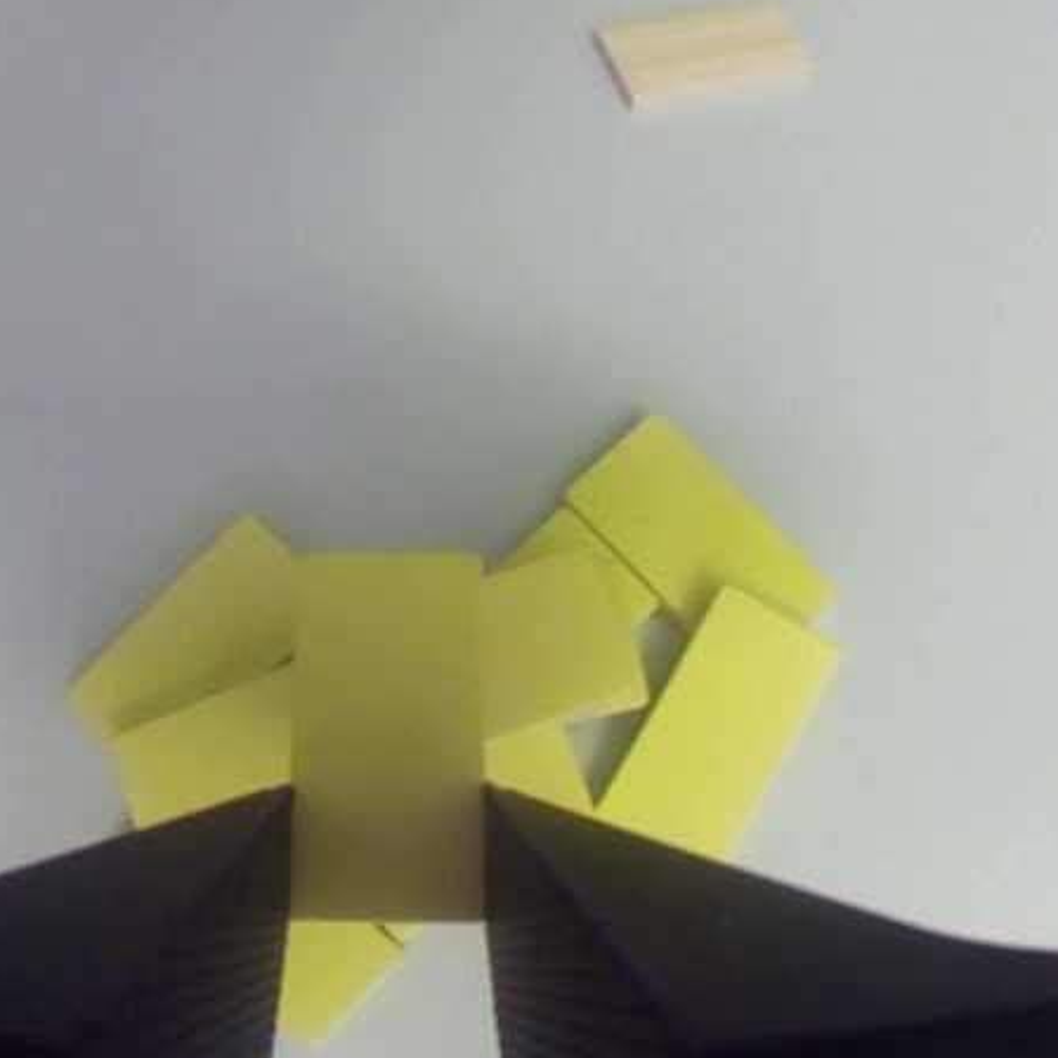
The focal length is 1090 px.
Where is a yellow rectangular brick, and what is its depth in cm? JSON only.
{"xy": [206, 641], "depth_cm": 16.4}
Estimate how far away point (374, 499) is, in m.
0.174
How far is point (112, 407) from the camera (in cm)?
18.2
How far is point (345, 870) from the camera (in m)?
0.126
